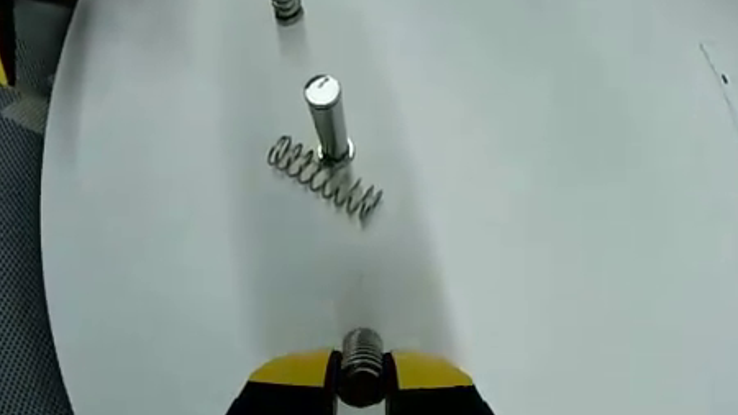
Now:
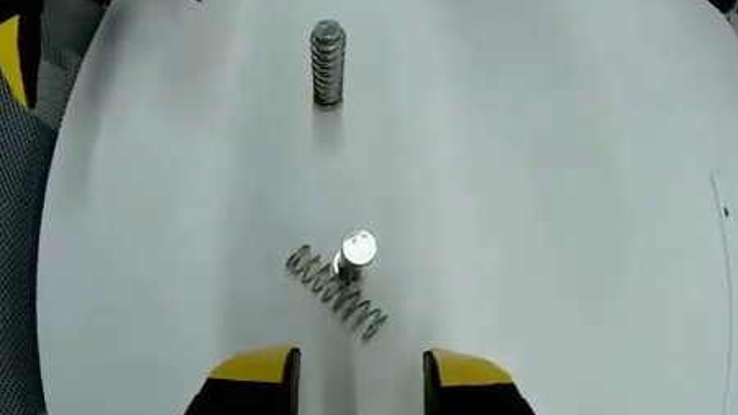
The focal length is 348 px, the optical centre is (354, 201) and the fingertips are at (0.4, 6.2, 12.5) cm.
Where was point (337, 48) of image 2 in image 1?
out of view
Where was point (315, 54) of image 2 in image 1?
out of view
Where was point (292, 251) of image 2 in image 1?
[272, 145]
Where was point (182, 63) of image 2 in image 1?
[151, 26]
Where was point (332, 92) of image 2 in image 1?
[290, 3]
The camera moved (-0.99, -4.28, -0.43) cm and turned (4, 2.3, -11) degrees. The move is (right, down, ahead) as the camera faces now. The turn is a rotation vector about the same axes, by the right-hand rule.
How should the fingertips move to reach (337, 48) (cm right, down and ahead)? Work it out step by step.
Match in image 1: out of view, so can't triangulate
Estimated depth ≈ 14.2 cm
Right of the camera ≈ -0.8 cm
Down from the camera ≈ -6.7 cm
Offset = (right, down, depth) − fingertips = (-0.8, -6.7, 14.2) − (0.4, 6.2, 12.5) = (-1.2, -12.9, 1.7) cm
If I closed now, would that point be between the fingertips? no
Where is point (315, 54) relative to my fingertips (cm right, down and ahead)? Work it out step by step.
Match in image 1: out of view, so can't triangulate
Estimated depth ≈ 14.8 cm
Right of the camera ≈ -1.8 cm
Down from the camera ≈ -6.7 cm
Offset = (right, down, depth) − fingertips = (-1.8, -6.7, 14.8) − (0.4, 6.2, 12.5) = (-2.2, -12.9, 2.3) cm
If I closed now, would that point be between the fingertips? no
